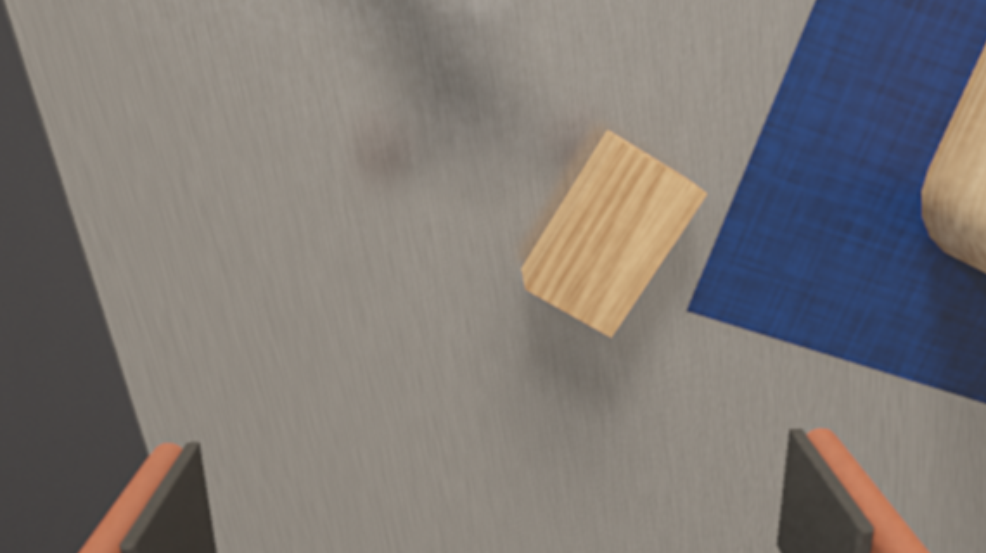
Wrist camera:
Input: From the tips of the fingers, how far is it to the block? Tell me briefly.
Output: About 5.2 inches.
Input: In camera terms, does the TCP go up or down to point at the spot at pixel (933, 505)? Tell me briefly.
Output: Down in the wrist-cam view.
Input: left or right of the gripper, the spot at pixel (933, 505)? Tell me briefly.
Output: Confirmed: right.
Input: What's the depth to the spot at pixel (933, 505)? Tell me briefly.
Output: About 11.7 inches from the camera.
